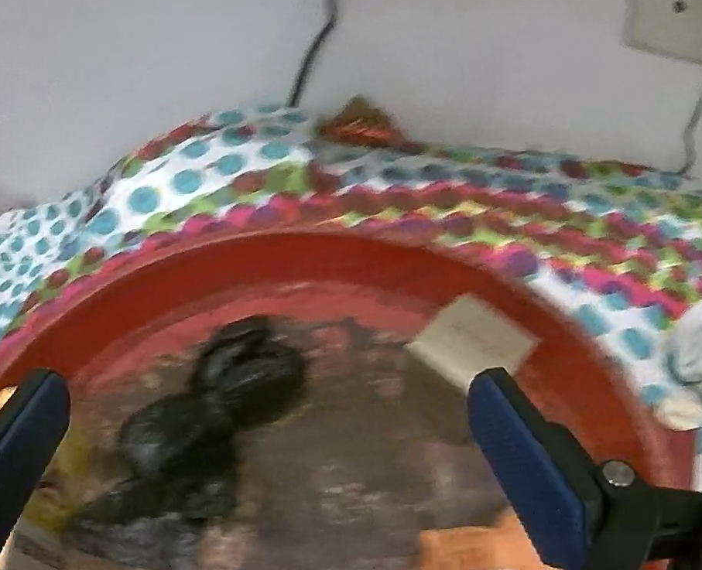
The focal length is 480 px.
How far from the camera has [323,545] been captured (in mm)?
184

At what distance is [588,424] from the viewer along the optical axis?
21.0 centimetres

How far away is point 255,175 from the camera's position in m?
0.338

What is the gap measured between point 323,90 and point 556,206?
22.5 centimetres

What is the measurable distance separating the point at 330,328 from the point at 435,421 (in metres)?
0.081

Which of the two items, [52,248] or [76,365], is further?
[52,248]

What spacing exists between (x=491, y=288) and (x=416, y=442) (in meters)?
0.089

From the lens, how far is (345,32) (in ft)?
1.174

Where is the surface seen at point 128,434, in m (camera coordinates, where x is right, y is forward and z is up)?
(-0.092, 0.180, -0.066)

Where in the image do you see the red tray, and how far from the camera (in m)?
(612, 376), 0.200 m

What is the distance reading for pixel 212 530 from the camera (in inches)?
7.32

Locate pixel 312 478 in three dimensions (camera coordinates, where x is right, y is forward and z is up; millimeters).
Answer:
(-15, 207, -89)

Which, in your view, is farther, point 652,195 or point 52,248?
point 52,248

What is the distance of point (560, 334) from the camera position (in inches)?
8.88

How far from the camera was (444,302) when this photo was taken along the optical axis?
0.892 feet

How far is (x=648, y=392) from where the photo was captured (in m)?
0.231

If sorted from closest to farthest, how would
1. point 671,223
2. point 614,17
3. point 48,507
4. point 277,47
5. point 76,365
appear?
point 48,507 < point 76,365 < point 614,17 < point 671,223 < point 277,47

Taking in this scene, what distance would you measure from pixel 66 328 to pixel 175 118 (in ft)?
0.984
